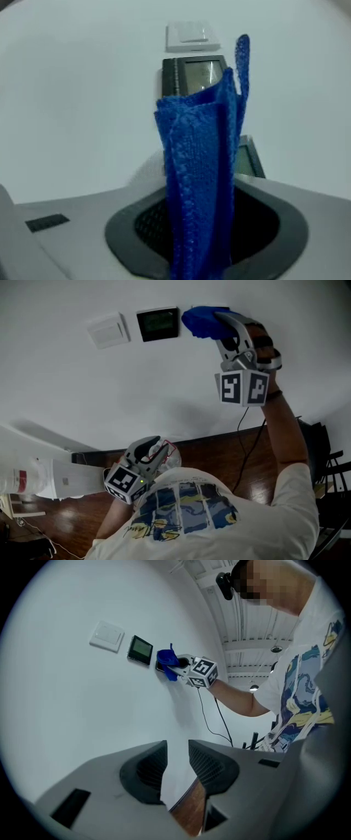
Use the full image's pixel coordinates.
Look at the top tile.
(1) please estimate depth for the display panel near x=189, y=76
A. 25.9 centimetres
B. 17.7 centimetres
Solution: B
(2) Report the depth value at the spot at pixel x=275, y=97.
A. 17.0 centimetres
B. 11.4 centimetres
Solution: A
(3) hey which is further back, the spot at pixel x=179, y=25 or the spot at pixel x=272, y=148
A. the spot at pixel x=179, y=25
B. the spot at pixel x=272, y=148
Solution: A
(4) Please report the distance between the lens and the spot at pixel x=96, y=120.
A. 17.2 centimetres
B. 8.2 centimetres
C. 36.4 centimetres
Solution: A
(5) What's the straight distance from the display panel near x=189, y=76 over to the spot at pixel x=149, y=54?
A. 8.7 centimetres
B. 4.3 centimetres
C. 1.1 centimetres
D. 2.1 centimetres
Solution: A
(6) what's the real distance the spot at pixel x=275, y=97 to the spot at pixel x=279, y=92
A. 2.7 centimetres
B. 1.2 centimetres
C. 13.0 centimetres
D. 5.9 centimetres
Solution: B
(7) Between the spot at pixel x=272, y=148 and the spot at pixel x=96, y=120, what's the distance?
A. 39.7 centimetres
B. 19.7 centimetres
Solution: B
